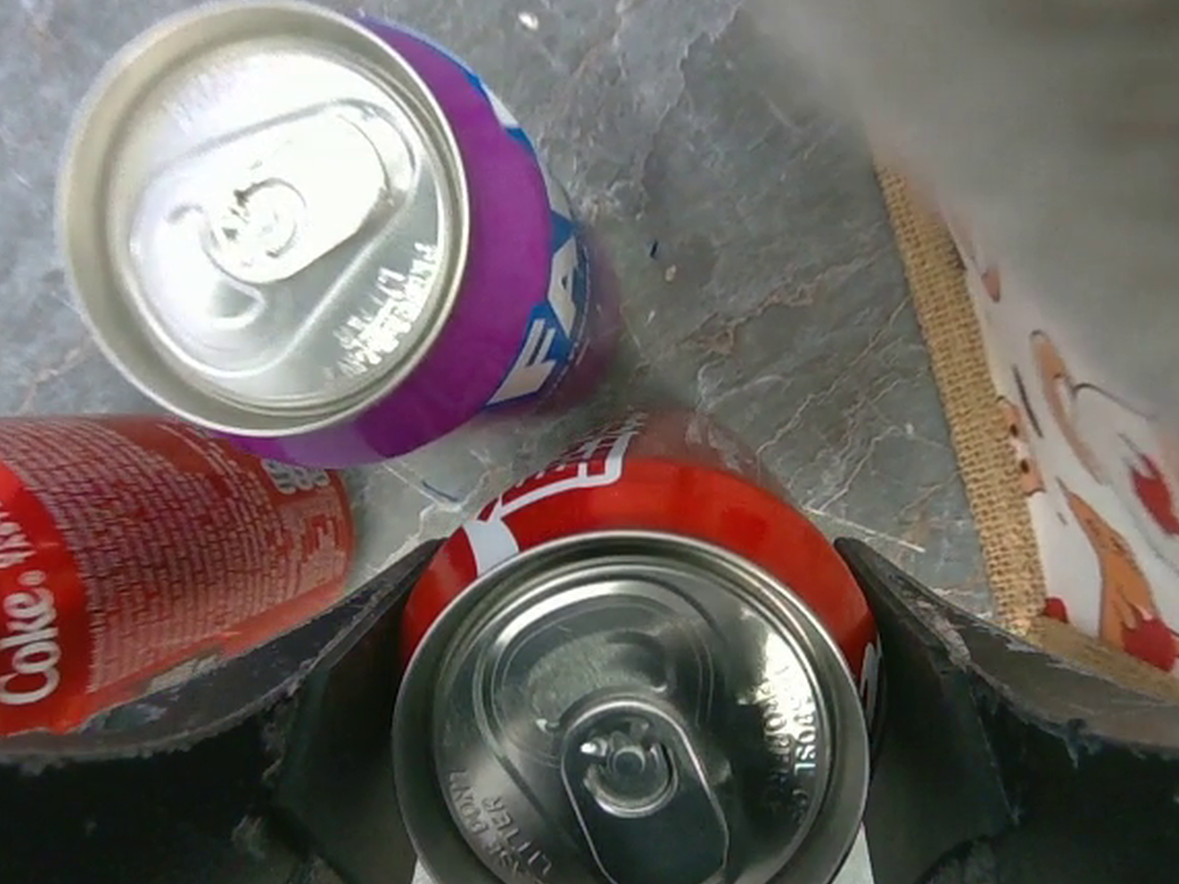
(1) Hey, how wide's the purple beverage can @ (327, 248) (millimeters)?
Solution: 63 mm
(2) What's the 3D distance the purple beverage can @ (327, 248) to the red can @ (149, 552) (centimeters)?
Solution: 7.3 cm
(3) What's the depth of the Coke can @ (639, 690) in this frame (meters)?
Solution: 0.090 m
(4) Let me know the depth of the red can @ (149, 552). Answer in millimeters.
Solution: 138 mm
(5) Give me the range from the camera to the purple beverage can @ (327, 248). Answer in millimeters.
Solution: 101 mm
